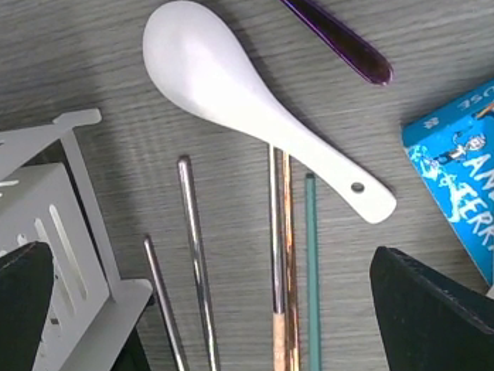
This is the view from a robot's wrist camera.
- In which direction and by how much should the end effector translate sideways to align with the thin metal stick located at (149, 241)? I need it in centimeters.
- Roughly 3.5 cm to the left.
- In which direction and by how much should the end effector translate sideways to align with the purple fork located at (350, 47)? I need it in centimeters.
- Roughly 5.7 cm to the right.
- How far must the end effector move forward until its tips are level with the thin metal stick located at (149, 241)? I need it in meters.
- Still 0.086 m.
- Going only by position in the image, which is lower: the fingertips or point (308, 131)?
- The fingertips are lower in the image.
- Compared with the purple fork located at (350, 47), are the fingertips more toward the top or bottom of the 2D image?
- The fingertips are closer to the bottom edge than the purple fork located at (350, 47).
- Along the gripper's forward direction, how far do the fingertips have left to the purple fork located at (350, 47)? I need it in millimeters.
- About 110 mm, forward only.
